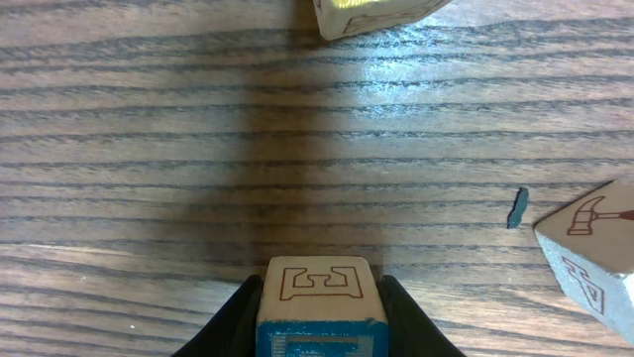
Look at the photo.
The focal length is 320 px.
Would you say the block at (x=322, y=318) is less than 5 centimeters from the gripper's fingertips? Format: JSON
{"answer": true}

